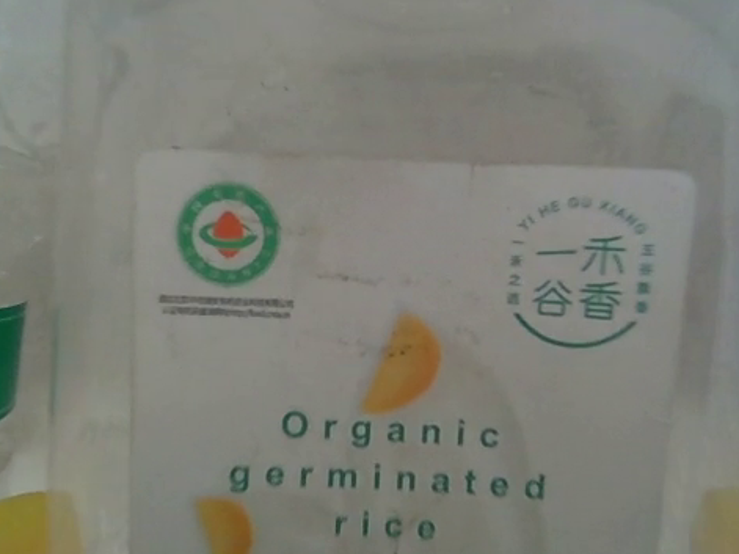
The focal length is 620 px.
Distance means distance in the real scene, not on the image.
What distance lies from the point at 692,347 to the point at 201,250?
9.6cm

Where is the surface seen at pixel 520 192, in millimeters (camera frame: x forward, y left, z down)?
(65, -16, -9)

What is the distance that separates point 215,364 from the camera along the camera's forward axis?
0.220 ft

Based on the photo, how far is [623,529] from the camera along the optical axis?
0.066m

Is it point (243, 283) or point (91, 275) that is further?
point (91, 275)

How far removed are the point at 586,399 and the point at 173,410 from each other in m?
0.045

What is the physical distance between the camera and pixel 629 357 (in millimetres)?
65

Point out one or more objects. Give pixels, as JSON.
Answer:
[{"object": "clear square plastic bottle", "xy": [404, 383]}]

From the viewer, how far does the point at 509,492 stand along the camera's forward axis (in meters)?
0.067

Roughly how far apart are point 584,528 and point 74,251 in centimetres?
10.3

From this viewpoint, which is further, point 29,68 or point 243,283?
point 29,68

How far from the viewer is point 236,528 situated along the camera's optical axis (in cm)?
6.8

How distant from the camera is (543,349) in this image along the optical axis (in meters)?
0.065

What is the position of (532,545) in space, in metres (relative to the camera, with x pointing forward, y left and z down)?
(0.067, -0.018, 0.030)

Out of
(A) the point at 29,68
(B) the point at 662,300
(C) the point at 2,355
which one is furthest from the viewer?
(A) the point at 29,68

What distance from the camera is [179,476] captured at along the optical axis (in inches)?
2.67

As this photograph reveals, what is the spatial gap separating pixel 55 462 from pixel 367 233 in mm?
95

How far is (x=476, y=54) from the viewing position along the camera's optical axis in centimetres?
11.5
